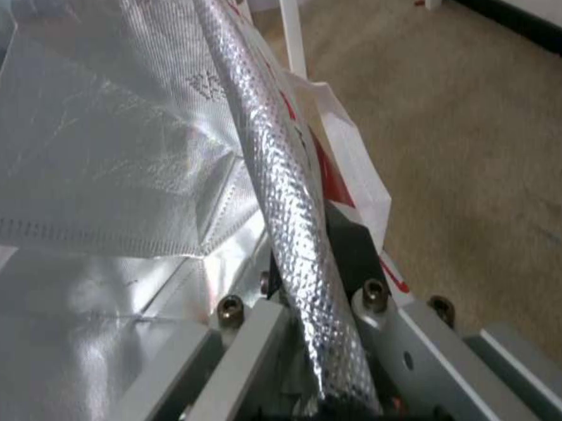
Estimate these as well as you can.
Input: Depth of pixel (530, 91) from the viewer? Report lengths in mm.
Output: 734 millimeters
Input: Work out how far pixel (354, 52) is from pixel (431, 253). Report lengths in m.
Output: 0.647 meters
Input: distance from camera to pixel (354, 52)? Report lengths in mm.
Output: 1039 millimeters
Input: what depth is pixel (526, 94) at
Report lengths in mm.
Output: 733 millimeters
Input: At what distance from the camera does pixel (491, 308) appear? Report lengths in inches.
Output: 20.4 inches
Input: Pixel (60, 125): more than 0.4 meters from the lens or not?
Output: no
